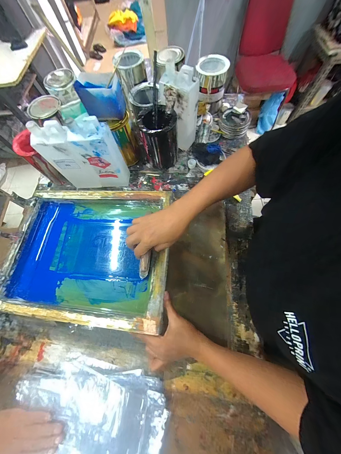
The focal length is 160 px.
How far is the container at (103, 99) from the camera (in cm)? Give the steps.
Edges: (77, 95), (124, 95)
Actual size ≈ 11.9 cm
Apparent size = 124 - 77 = 47 px
Depth = focal length · actual size / apparent size = 160 · 11.9 / 47 = 40.5 cm
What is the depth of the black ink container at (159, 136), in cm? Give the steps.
Edges: (158, 105), (160, 169)
Actual size ≈ 20.4 cm
Apparent size = √((160 - 158)² + (169 - 105)²) = 64 px
Depth = focal length · actual size / apparent size = 160 · 20.4 / 64 = 51.0 cm
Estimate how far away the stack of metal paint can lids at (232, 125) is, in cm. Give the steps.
Edges: (233, 107), (233, 139)
Actual size ≈ 11.7 cm
Apparent size = 139 - 107 = 32 px
Depth = focal length · actual size / apparent size = 160 · 11.7 / 32 = 58.5 cm
